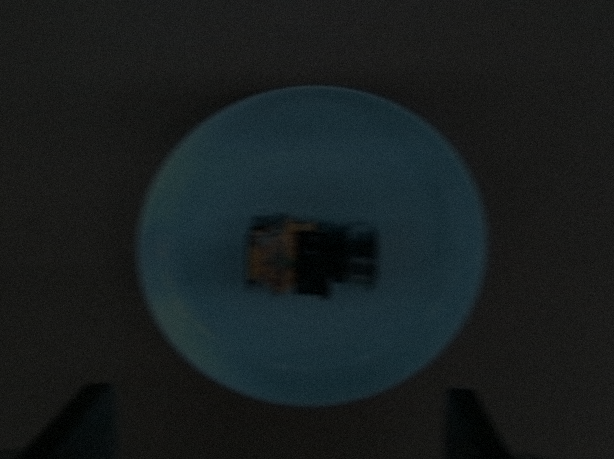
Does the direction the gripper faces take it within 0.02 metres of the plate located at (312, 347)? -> no
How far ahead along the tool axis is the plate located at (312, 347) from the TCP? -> 0.162 metres
